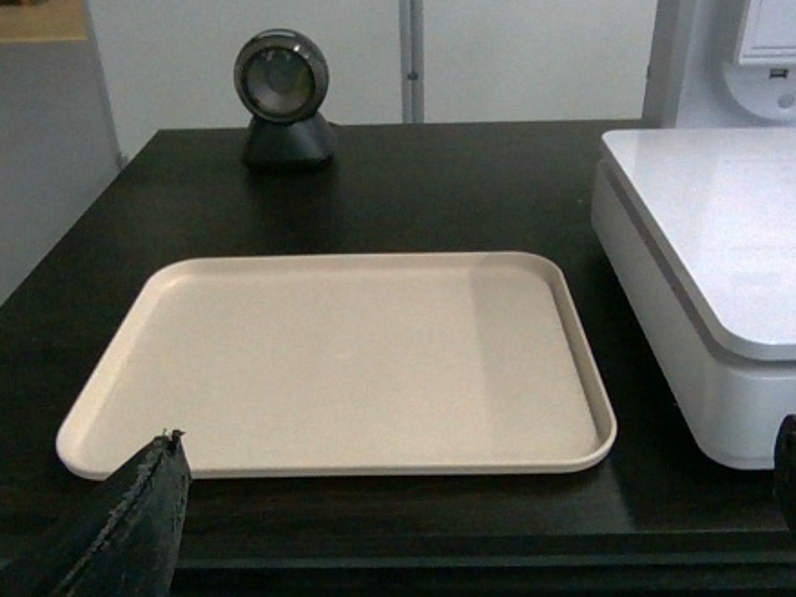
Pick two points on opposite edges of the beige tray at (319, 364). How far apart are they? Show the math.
Real size ≈ 30.7 cm
Edges: (97, 368), (594, 361)
Size in pixels = √((594 - 97)² + (368 - 361)²) = 497 px
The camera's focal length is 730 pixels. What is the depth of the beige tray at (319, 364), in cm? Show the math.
Depth = focal length · real size / size in pixels = 730 · 30.7 / 497 = 45.1 cm
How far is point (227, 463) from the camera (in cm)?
39.1
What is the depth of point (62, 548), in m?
0.076
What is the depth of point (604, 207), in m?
0.540
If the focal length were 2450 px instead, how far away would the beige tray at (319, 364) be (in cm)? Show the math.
Depth = focal length · real size / size in pixels = 2450 · 30.7 / 497 = 151.3 cm
